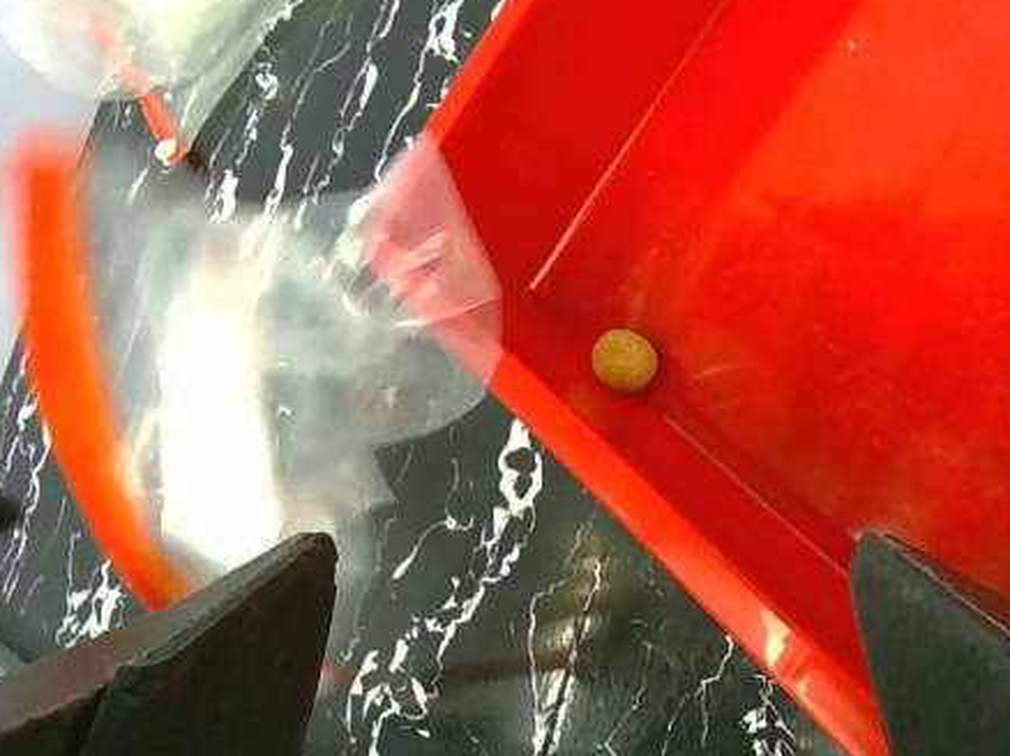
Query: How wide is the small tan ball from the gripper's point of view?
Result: 0.024 meters.
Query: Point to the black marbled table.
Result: <547, 727>
